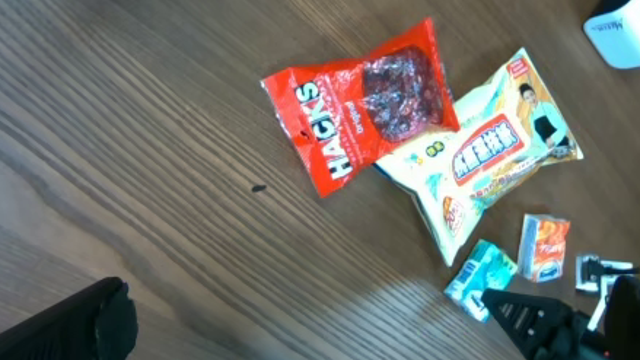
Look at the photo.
Q1. Side offset from my fingertips to the yellow wipes pack near (459, 168), in inches? A rough figure will do. Reply in plain English.
A1. The left/right gap between the gripper fingers and the yellow wipes pack near (459, 168) measures 3 inches to the right.

Q2. Robot self-check: advance 30 inches in gripper direction; still short of the yellow wipes pack near (459, 168)? Answer yes or no.
A2. no

Q3. Along the line the hand is pointing, how far ahead of the fingertips does the red packet near (359, 104) lie, in inches? A rough figure will do. Reply in plain English.
A3. In the pointing direction, the distance still to close between the jaws and the red packet near (359, 104) is 12 inches.

